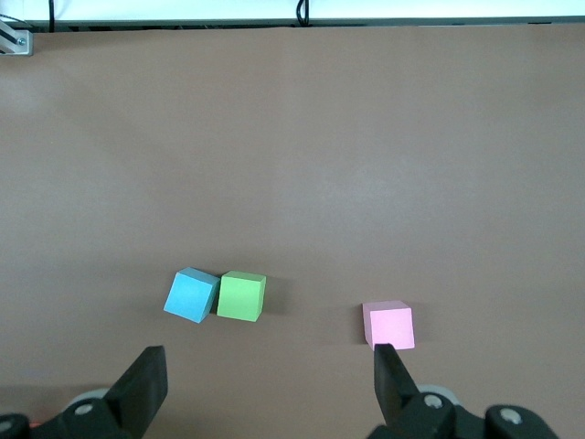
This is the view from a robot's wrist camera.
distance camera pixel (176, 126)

Approximately 591 millimetres

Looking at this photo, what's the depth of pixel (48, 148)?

Approximately 596 millimetres

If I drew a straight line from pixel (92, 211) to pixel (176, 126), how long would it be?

Approximately 202 millimetres

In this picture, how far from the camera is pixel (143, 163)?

Approximately 592 millimetres

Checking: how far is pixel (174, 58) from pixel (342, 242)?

Approximately 419 millimetres

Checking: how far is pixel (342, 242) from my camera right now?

Approximately 583 millimetres

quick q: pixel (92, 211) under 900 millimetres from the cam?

Yes

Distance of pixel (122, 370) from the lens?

Approximately 590 millimetres

